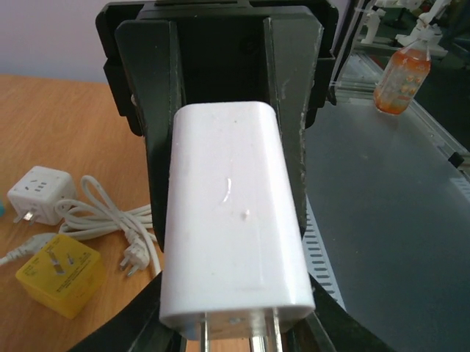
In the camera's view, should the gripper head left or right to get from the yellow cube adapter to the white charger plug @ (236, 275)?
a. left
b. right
b
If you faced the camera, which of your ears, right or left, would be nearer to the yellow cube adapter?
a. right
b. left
a
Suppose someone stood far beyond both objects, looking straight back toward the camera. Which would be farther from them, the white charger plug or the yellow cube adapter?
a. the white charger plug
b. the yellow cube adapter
a
